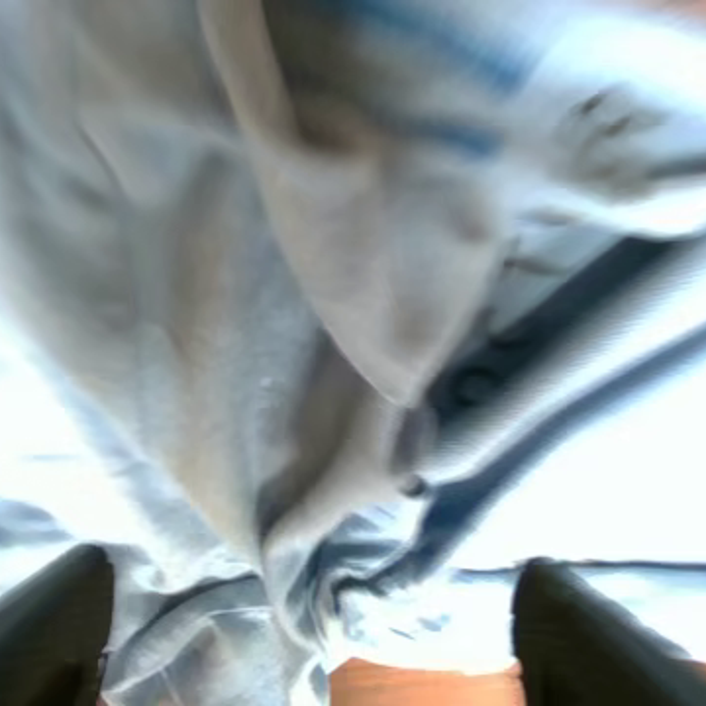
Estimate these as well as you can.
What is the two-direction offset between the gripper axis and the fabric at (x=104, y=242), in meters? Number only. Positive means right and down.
[-0.048, -0.031]
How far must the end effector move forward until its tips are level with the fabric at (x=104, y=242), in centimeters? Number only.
7.1
